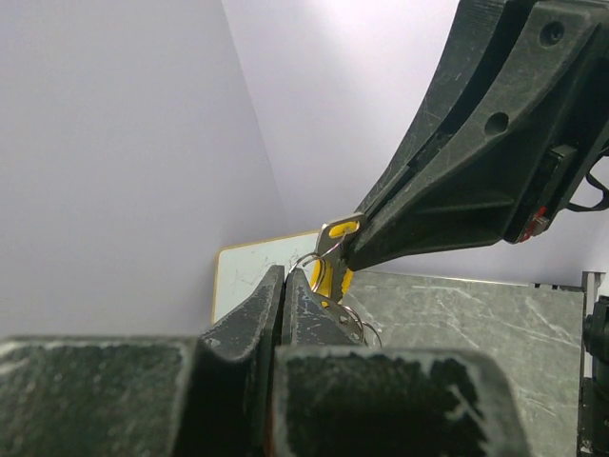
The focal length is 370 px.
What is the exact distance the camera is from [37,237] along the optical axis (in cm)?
62.0

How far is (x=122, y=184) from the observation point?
724 mm

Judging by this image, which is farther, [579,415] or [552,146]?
[579,415]

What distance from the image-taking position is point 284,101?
0.91 m

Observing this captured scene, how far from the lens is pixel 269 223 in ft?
3.43

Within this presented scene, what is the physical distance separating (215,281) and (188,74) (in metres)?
0.47

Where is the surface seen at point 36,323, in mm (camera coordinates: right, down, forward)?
(-453, 156, 625)

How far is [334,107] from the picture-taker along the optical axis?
84.3 cm

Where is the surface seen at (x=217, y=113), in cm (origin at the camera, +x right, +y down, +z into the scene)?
(-20.5, -28.0, 88.5)

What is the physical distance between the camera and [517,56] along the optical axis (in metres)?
0.14

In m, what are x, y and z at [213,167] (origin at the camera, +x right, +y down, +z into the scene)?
(-0.214, -0.153, 0.888)

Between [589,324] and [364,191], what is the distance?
1.785ft

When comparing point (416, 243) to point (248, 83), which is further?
point (248, 83)

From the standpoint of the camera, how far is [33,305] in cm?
62.0

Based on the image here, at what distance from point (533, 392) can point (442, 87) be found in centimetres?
52.9

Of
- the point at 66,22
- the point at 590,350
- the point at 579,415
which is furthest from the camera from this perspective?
the point at 66,22

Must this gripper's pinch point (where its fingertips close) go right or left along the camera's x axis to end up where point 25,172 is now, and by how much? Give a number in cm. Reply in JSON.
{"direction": "left", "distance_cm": 45.4}

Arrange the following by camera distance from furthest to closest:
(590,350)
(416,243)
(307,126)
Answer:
(307,126) > (590,350) > (416,243)

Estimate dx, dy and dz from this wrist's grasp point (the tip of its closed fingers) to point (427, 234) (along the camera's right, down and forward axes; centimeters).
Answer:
(5.6, -1.7, 2.3)

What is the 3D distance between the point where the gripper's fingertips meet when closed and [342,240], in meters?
0.02

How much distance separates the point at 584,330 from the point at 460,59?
0.44 m

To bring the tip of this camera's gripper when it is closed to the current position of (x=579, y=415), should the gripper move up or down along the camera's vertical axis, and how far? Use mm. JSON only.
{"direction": "down", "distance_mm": 216}

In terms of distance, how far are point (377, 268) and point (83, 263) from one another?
0.64m

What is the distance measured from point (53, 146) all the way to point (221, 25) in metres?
0.48

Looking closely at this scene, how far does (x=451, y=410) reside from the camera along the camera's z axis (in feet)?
0.10

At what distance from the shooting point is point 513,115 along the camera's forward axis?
0.14 meters

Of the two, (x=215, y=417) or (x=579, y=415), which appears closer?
(x=215, y=417)
